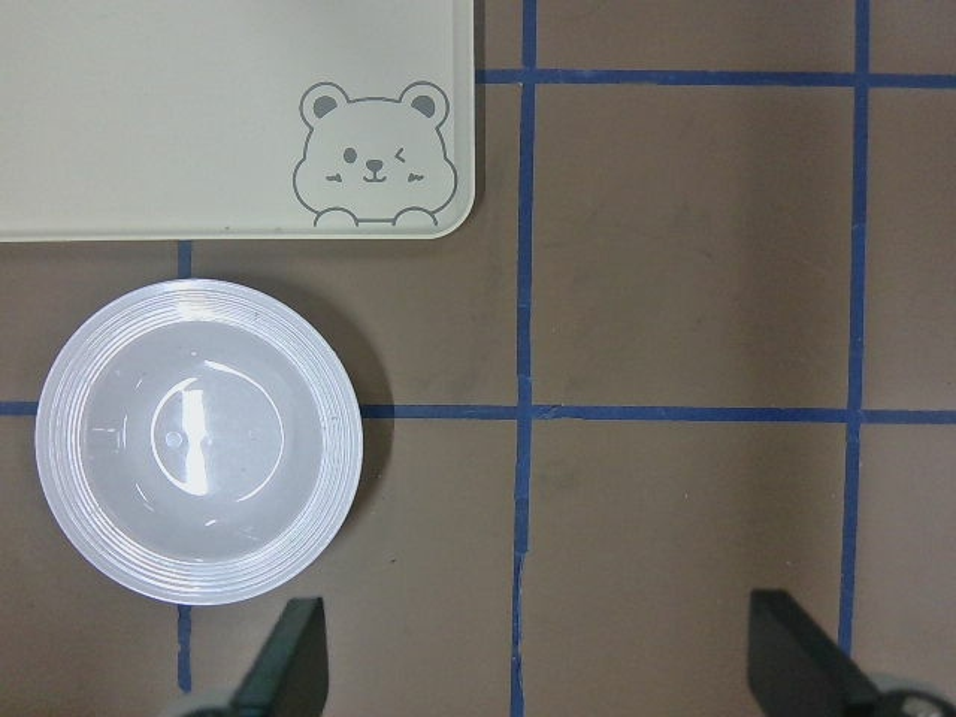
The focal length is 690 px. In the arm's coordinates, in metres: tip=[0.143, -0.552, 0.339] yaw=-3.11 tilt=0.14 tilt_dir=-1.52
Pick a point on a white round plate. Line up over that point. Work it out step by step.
White round plate: pixel (200, 421)
Where the gripper would land: (501, 450)
Gap right in the picture ≈ -0.216 m
Gap up in the picture ≈ 0.026 m
Picture right, in the arm's axes = (cos(yaw), sin(yaw)) = (cos(-3.11), sin(-3.11)) = (-1.000, -0.032)
Picture up, in the arm's axes = (-sin(yaw), cos(yaw)) = (0.032, -1.000)
Move = gap right · picture right + gap up · picture up = -0.216 · (-1.000, -0.032) + 0.026 · (0.032, -1.000) = (0.217, -0.019) m
Goal = tip + move = (0.143, -0.552) + (0.217, -0.019) = (0.360, -0.571) m
Length of the move = √(0.217² + (-0.019)²) = 0.218 m
Lined up before moving (within 0.02 m)? 0.218 ≥ 0.02, so no
